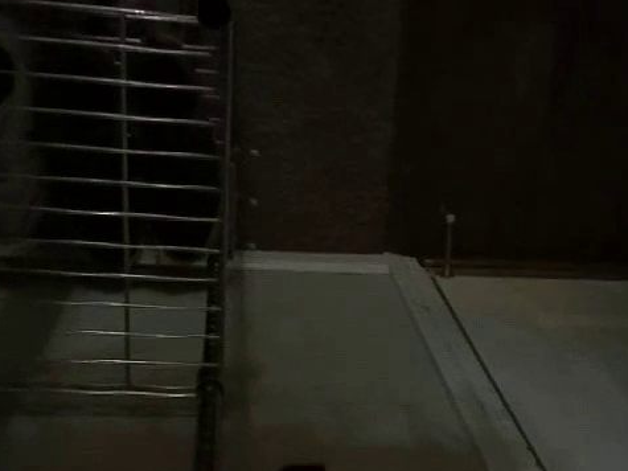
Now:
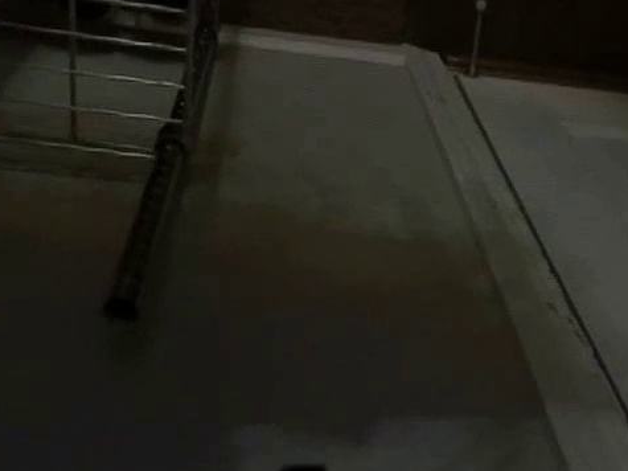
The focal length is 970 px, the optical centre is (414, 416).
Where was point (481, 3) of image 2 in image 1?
[451, 217]
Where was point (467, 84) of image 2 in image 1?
[444, 285]
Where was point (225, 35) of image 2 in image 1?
[233, 261]
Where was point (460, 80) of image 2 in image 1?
[438, 281]
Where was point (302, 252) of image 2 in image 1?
[329, 468]
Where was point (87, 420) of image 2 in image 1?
out of view
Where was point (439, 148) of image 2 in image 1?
[429, 354]
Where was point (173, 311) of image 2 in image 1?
out of view
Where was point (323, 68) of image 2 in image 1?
[319, 283]
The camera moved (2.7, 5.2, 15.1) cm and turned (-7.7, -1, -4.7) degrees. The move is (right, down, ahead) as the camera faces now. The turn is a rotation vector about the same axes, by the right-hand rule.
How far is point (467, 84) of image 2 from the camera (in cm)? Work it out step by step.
Same point in image 1: (444, 285)
Lens distortion: small
Corrected for the turn = (444, 285) rotated by (7.7, 1, 4.7) degrees = (478, 153)
Parallax in y = 153 - 84 = 69 px
Pixels from centre = 153 - 416 = -263 px
Depth = (focal length * move down - pixels from centre * move ahead) / parallax = (970 * 5.2 - (-263) * 15.1) / 69 = (5044 - (-3971.3)) / 69 = 9015.3 / 69 = 130.7 cm
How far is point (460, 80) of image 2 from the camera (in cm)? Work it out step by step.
Same point in image 1: (438, 281)
Lens distortion: small
Corrected for the turn = (438, 281) rotated by (7.7, 1, 4.7) degrees = (473, 148)
Parallax in y = 148 - 80 = 68 px
Pixels from centre = 148 - 416 = -268 px
Depth = (focal length * move down - pixels from centre * move ahead) / parallax = (970 * 5.2 - (-268) * 15.1) / 68 = (5044 - (-4046.8)) / 68 = 9090.8 / 68 = 133.7 cm
